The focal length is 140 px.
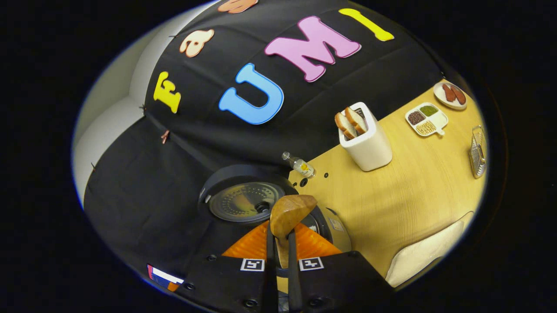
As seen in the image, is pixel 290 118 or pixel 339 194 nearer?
pixel 339 194

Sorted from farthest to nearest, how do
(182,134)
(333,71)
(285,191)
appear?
1. (182,134)
2. (333,71)
3. (285,191)

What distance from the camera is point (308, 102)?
60.2cm

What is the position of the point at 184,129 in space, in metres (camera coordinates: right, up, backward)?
(-0.615, 0.220, -0.730)

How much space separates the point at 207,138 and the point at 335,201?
0.784 metres

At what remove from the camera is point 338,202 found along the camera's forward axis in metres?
0.466

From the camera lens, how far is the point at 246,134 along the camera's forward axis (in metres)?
0.770

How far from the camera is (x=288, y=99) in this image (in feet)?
1.985

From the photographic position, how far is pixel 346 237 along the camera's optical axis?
0.295 metres

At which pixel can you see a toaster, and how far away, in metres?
(365, 139), 0.327 metres

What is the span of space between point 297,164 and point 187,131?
28.41 inches

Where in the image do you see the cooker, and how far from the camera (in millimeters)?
(261, 208), 359 millimeters

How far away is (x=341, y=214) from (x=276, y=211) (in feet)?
1.366

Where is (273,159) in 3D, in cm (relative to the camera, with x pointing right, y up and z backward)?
(-3.6, 0.0, -83.7)

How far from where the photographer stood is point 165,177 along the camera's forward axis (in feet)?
2.687

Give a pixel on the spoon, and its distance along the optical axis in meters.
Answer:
[289,212], 0.100 meters

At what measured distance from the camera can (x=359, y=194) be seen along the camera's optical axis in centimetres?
41.2

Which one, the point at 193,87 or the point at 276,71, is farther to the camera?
the point at 193,87

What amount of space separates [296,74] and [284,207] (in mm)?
623

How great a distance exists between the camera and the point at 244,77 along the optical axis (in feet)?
1.766
